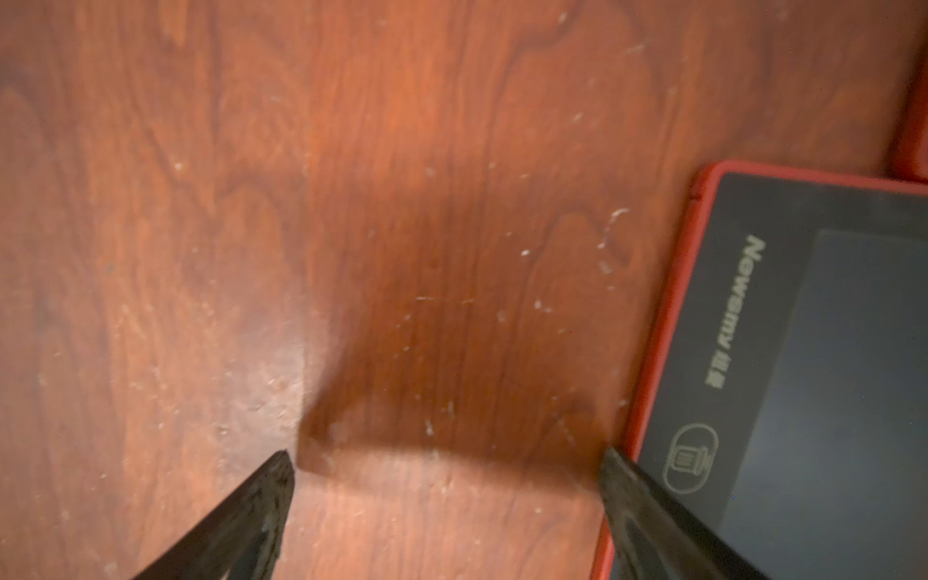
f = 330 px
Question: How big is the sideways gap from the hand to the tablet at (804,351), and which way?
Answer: Right by 9 centimeters

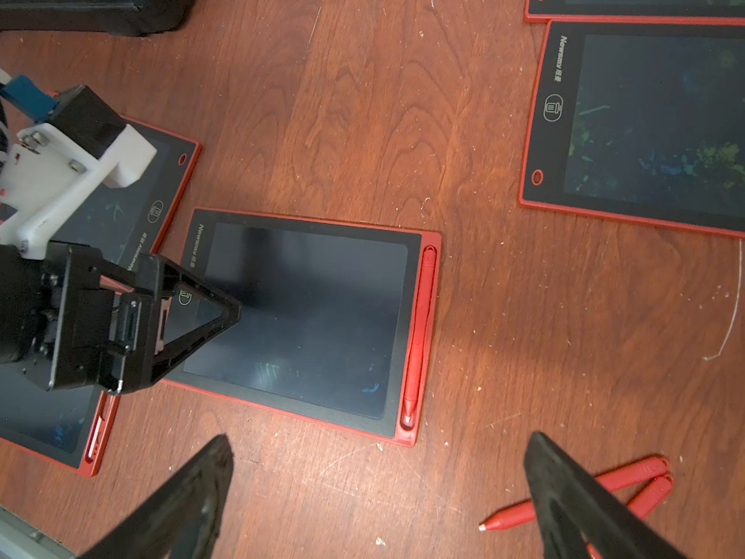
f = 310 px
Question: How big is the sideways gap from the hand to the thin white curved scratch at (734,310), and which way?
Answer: Right by 22 centimeters

